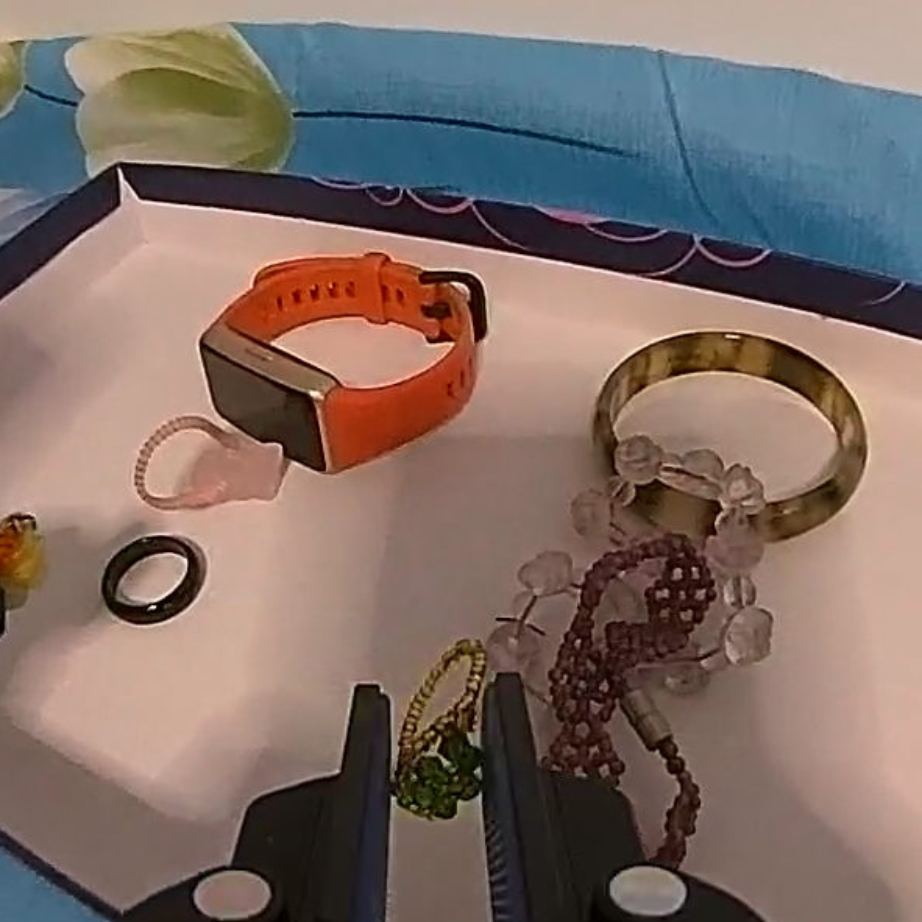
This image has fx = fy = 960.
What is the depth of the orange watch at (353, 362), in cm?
22.2
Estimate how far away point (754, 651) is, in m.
0.167
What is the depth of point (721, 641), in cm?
16.5
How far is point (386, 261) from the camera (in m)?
0.247
